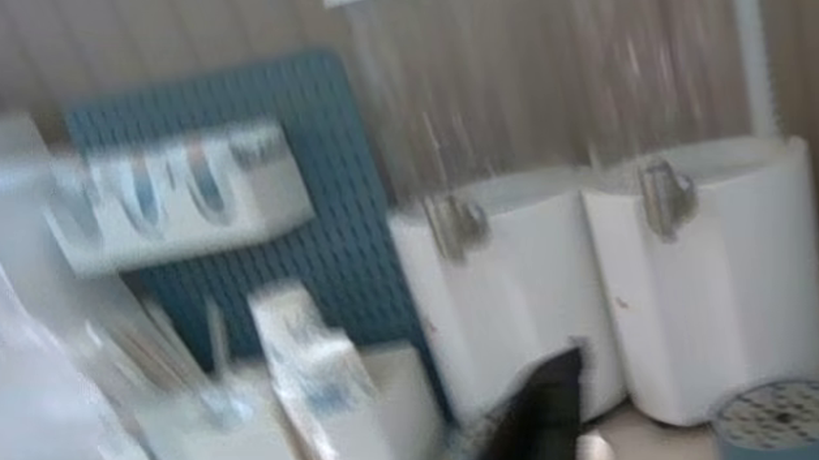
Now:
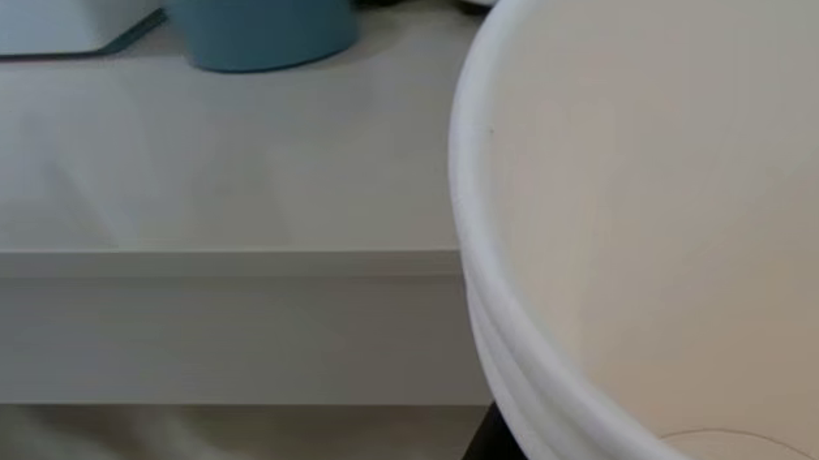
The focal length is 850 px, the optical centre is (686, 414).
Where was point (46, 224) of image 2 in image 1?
out of view
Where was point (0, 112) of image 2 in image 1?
out of view
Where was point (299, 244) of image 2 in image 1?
out of view
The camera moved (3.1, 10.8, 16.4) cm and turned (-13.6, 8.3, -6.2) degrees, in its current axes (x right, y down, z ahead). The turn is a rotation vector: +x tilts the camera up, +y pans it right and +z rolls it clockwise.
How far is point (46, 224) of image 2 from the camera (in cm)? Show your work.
Same point in image 1: out of view, so can't triangulate
Depth ≈ 41.5 cm
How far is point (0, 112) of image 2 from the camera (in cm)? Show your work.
Same point in image 1: out of view, so can't triangulate
Depth ≈ 52.1 cm
